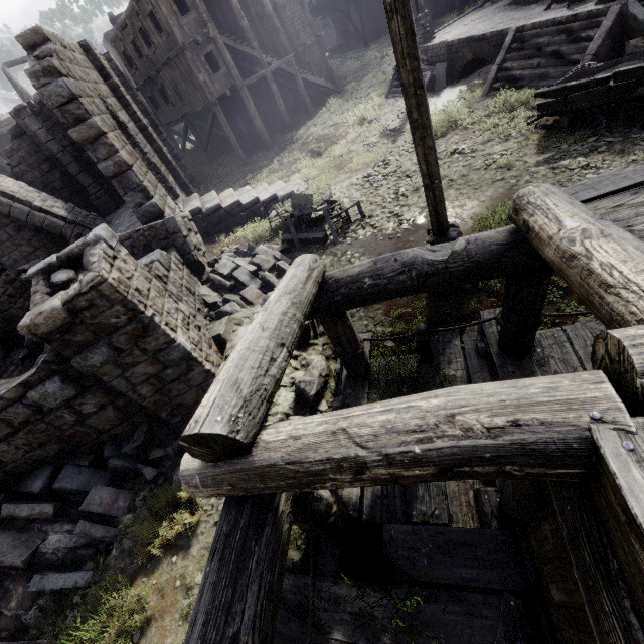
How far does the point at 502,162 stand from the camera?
8.95m

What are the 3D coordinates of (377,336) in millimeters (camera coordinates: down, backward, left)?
(294, -6496, -1127)

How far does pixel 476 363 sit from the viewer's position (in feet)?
16.5

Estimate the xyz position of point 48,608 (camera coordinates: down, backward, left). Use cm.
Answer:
(413, -464, 394)

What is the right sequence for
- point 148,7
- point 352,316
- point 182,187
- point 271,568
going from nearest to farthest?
point 271,568 → point 352,316 → point 182,187 → point 148,7

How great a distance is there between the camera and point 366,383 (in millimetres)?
5422

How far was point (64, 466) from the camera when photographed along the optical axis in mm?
5805

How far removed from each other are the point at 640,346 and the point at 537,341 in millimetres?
4105

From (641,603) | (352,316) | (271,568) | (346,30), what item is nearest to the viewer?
(641,603)

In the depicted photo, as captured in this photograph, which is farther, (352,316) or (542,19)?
(542,19)

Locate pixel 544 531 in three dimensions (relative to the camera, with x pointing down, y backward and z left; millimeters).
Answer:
(1533, -2354, -1629)

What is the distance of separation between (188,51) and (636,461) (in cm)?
2516

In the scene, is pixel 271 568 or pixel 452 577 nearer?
pixel 271 568

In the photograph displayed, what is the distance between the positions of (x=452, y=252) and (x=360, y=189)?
30.4 feet

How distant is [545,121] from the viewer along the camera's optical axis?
9.62m

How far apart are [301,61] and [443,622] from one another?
32002mm

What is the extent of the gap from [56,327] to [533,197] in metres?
5.76

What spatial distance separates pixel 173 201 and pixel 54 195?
40.6 feet

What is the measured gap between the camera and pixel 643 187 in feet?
7.86

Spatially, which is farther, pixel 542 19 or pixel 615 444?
pixel 542 19

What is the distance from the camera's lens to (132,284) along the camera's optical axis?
4871 millimetres

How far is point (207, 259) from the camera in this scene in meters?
10.2

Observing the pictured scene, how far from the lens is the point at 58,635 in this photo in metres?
4.37
